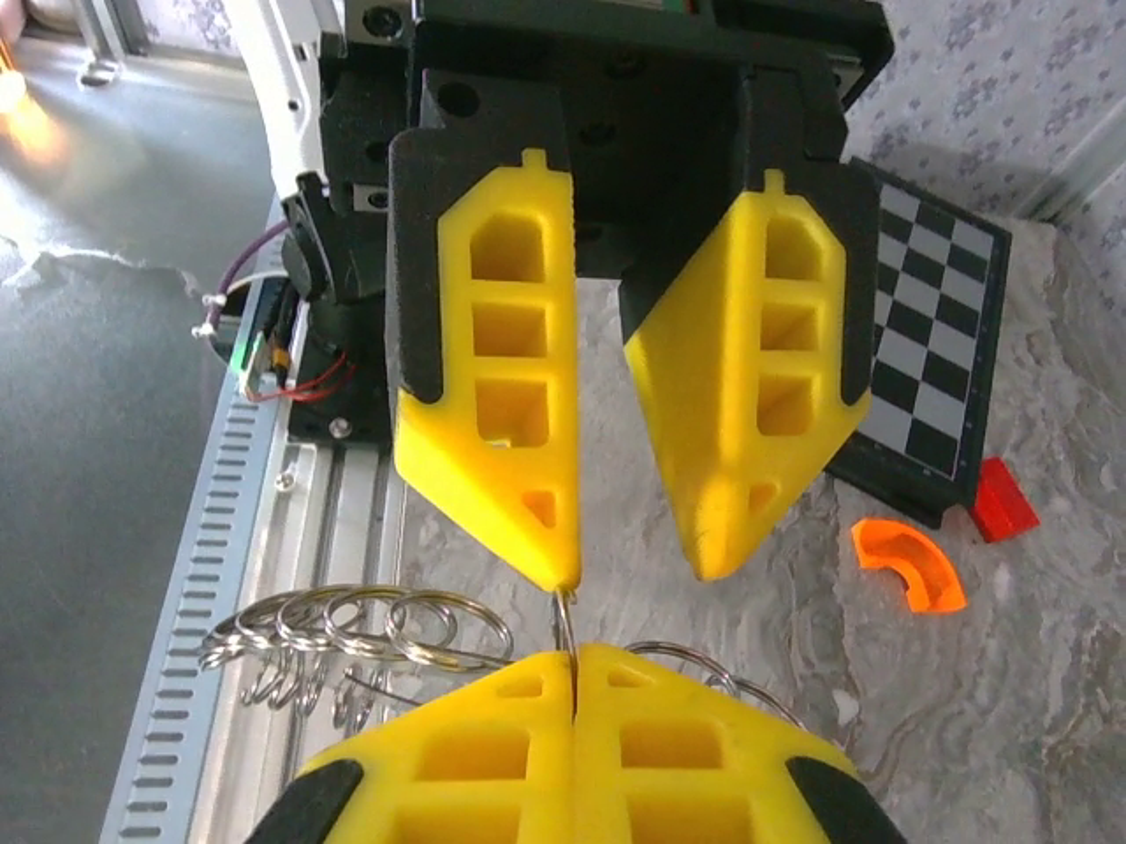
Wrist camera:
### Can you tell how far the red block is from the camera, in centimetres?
51.9 cm

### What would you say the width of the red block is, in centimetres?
4.0 cm

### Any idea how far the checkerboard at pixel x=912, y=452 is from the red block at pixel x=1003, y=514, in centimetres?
8.7 cm

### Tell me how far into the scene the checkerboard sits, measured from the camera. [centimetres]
51.5 cm

